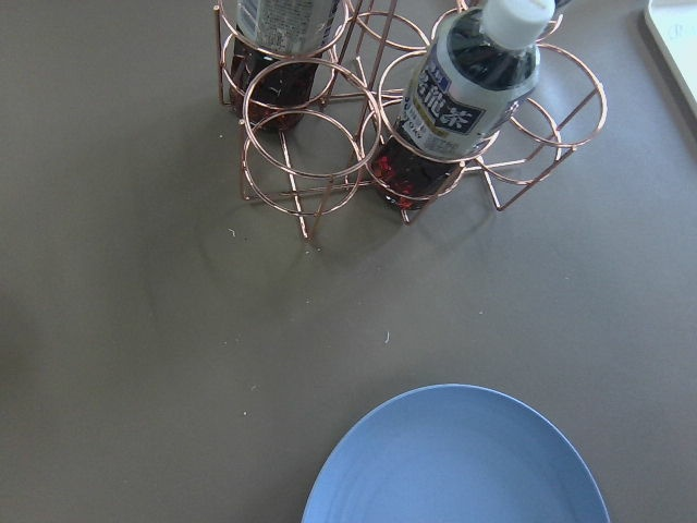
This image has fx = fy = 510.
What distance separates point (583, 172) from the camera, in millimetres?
It's 384 mm away.

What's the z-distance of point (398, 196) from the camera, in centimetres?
Somewhere near 33.8 cm.

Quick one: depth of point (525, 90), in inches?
Depth: 9.2 in.

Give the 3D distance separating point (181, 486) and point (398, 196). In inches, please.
Close to 8.6 in.

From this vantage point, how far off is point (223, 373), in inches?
It's roughly 12.1 in from the lens.

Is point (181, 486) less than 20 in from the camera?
yep

